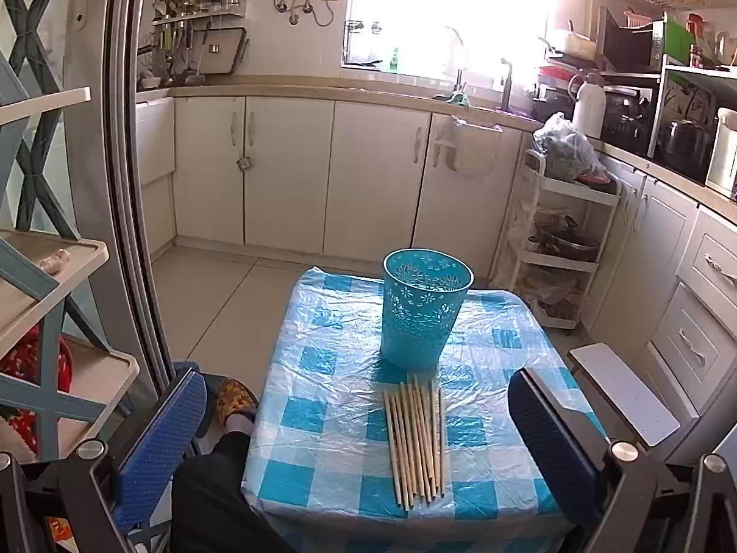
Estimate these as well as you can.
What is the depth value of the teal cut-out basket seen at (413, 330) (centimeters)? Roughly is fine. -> Maybe 53 centimeters.
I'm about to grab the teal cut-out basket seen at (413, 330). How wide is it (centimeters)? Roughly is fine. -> 11 centimeters or so.
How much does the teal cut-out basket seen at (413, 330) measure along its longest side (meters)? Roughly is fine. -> I make the teal cut-out basket seen at (413, 330) about 0.19 meters.
